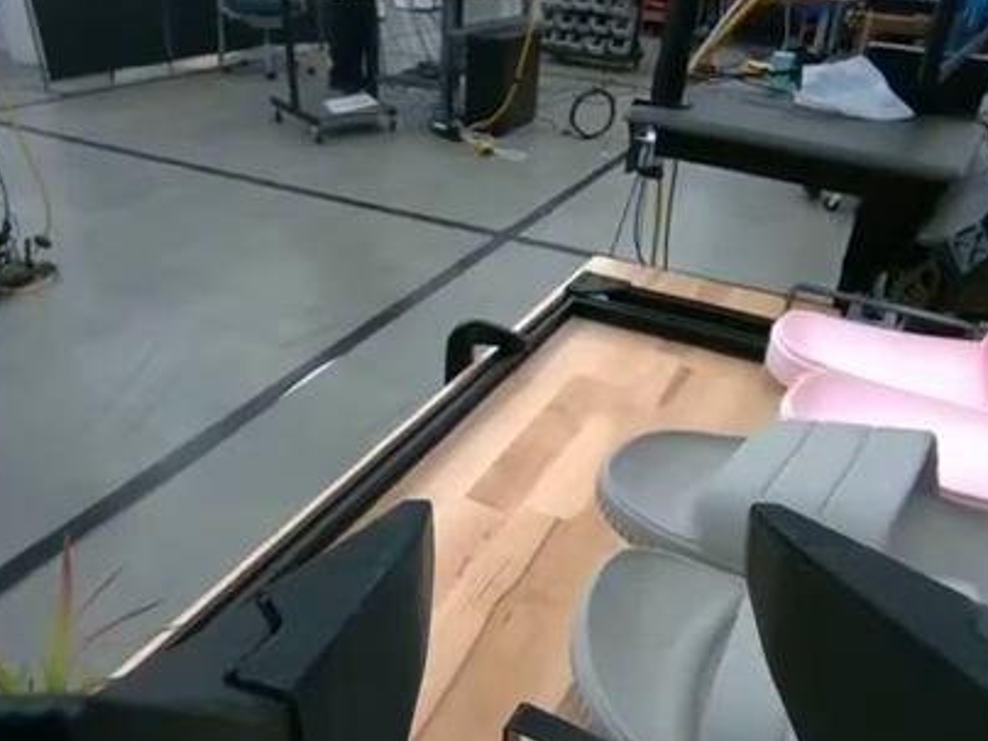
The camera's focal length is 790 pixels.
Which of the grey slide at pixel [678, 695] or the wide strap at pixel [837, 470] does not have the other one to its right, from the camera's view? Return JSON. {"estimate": "the wide strap"}
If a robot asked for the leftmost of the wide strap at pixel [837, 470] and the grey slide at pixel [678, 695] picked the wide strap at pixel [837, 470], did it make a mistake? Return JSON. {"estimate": "yes"}
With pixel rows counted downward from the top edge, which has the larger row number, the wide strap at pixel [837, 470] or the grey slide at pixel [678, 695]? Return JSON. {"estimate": "the grey slide"}
